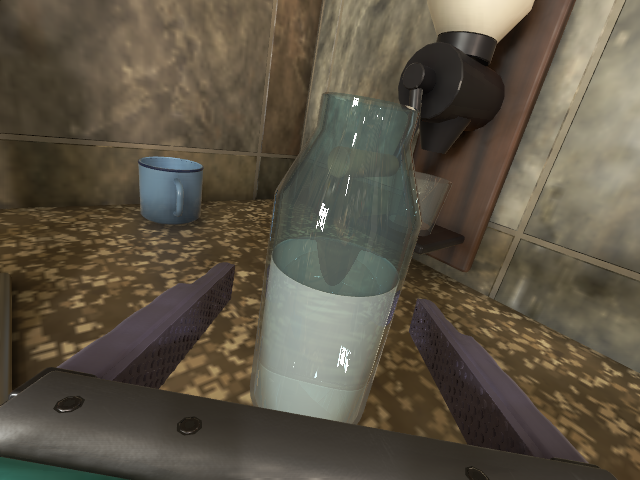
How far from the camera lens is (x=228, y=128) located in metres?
0.55

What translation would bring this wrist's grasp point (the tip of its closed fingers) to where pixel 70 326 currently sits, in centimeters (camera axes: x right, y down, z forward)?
(-19.2, 2.8, 3.7)

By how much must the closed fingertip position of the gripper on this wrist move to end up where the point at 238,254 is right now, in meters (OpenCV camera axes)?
(-0.106, -0.019, 0.199)

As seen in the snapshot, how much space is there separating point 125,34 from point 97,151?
0.521ft

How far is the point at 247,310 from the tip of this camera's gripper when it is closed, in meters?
0.12

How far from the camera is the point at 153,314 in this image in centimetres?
12.2

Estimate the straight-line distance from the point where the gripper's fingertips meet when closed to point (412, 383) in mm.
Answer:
113

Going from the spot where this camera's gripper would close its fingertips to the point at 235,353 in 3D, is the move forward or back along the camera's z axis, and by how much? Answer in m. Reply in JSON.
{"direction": "forward", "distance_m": 0.041}

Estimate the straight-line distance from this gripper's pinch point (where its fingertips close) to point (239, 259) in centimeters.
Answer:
21.3

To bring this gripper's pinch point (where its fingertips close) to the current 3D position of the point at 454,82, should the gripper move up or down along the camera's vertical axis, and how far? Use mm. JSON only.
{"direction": "up", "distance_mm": 186}

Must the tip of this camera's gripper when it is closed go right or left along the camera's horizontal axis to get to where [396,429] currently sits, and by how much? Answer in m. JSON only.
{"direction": "right", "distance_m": 0.048}

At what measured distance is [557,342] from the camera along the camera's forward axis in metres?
0.34

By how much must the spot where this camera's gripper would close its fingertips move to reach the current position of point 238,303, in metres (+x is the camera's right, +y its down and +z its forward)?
(-0.081, 0.024, 0.102)

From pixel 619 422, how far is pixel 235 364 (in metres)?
0.30

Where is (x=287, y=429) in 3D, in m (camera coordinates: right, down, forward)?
(-0.007, 0.040, 0.067)

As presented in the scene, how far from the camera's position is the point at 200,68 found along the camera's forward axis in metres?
0.49

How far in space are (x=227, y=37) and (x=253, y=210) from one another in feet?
0.91

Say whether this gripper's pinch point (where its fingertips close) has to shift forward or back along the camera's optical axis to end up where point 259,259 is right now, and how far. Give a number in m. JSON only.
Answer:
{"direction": "forward", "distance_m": 0.197}

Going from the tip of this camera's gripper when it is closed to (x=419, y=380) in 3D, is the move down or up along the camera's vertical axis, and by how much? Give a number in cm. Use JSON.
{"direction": "down", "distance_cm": 7.5}

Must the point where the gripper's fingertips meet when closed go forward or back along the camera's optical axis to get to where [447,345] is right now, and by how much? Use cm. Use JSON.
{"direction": "back", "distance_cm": 5.6}
